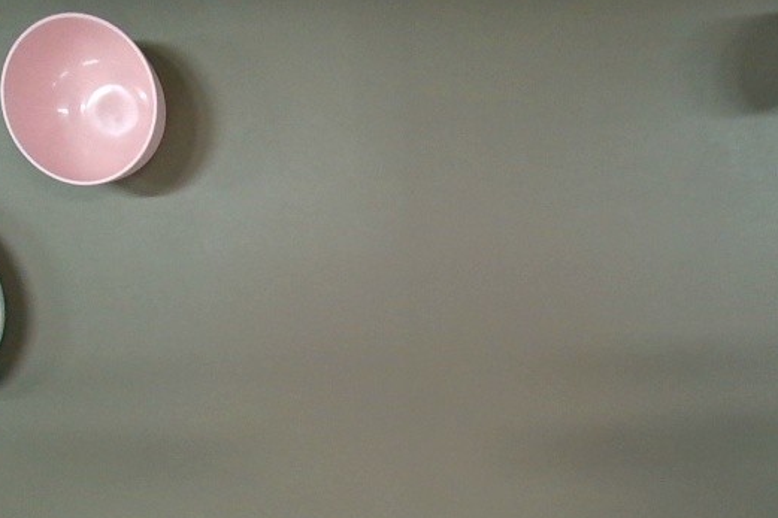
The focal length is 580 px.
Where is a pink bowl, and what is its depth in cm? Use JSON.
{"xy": [82, 96], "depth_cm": 51.5}
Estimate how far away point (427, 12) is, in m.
0.50
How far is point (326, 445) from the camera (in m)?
0.57
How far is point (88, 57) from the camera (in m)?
0.50
